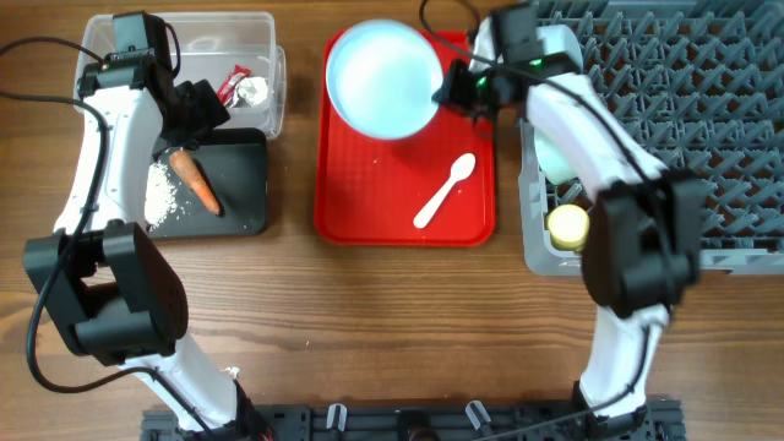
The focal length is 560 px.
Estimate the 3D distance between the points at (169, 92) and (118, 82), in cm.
6.1
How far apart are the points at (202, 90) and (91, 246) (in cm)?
38.0
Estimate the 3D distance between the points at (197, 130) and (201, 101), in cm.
4.1
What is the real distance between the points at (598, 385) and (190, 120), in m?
0.613
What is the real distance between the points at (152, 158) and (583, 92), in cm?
56.8
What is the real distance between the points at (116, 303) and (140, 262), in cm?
5.8
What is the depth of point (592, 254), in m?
0.537
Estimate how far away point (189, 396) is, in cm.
59.8
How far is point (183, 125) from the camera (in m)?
0.726
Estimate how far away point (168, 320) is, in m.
0.483
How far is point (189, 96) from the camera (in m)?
0.761
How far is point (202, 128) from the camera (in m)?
0.761
